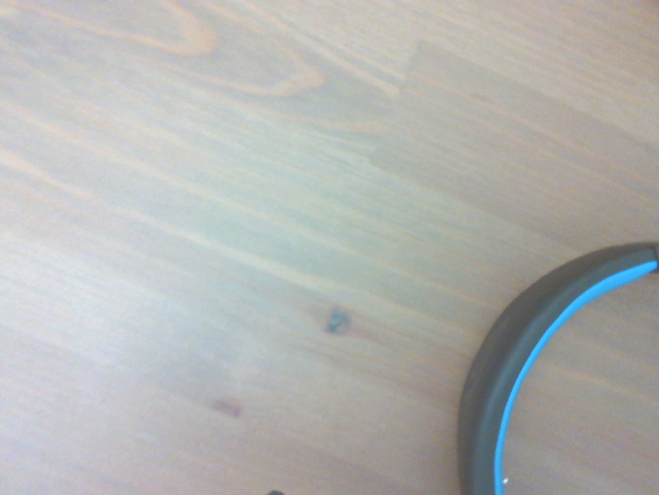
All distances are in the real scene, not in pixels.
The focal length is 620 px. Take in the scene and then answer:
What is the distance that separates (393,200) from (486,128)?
0.04 m

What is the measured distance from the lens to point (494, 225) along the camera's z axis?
22.2 cm

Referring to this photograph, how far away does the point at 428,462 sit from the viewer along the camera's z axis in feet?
0.70

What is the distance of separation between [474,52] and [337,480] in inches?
6.15

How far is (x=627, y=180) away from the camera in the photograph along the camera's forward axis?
0.744 ft

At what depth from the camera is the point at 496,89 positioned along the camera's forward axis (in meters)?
0.23

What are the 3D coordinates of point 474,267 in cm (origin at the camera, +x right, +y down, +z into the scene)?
(5.0, 0.9, 22.0)

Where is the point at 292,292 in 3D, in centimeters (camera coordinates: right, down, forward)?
(-1.3, 1.7, 21.3)

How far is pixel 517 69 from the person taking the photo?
22.6 cm

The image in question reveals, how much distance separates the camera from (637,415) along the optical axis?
8.70 inches

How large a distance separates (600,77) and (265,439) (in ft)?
0.57

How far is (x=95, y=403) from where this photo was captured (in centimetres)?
20.4

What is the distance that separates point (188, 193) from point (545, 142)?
0.13m

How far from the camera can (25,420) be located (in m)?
0.20

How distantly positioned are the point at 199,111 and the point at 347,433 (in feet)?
0.40

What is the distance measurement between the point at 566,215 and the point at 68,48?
0.595 feet

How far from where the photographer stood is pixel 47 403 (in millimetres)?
203

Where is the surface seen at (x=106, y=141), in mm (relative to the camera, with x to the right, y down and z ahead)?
(-75, -34, 211)
